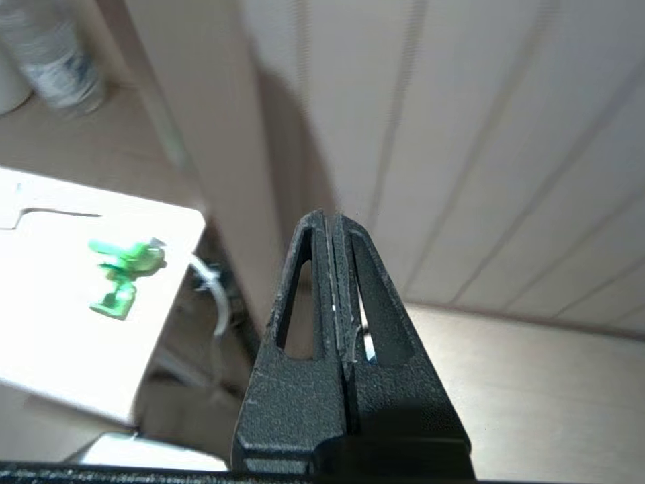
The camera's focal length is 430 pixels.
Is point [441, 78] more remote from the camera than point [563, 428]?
nope
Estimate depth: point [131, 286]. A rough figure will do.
approx. 41 cm
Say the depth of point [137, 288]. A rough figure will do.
approx. 42 cm
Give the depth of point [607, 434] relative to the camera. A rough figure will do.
approx. 108 cm
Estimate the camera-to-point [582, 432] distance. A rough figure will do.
approx. 108 cm
